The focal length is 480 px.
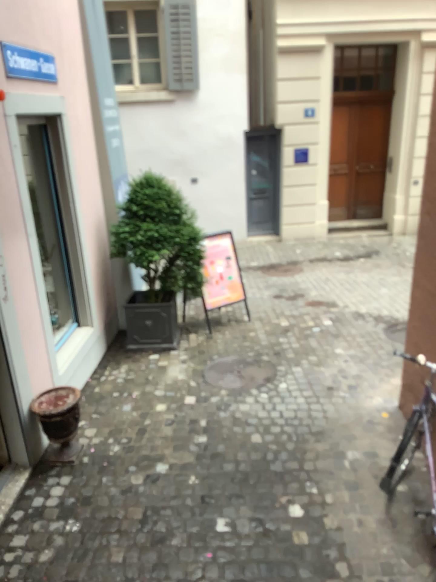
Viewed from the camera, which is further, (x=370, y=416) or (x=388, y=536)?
(x=370, y=416)

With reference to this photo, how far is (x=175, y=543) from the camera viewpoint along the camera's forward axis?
9.13 ft

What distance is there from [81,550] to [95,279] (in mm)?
2722

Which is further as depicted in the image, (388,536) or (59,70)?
(59,70)

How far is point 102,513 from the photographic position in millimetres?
3010

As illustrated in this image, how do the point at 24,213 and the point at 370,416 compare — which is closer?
the point at 24,213

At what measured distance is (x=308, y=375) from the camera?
4504 mm

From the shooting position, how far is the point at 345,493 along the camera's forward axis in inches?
121

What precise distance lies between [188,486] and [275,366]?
1787 millimetres

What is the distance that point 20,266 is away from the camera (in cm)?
330

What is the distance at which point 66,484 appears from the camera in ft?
10.7

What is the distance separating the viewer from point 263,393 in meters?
4.23

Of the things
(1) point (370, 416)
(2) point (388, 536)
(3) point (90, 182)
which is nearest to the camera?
(2) point (388, 536)

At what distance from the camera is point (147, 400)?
13.9 ft

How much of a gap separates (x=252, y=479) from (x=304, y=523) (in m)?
0.47

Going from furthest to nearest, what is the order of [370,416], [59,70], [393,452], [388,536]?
[59,70]
[370,416]
[393,452]
[388,536]

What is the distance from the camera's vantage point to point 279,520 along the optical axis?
289 centimetres

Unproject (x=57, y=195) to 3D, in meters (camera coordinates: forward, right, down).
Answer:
(4.39, -1.47, -0.82)

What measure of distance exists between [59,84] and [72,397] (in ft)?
8.65

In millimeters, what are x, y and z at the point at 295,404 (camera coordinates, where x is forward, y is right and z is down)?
(4027, 658, 1009)

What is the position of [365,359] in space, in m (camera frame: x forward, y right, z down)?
(4.77, 1.48, 0.74)

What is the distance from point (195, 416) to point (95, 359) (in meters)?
1.44

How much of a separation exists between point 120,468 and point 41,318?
1255 mm
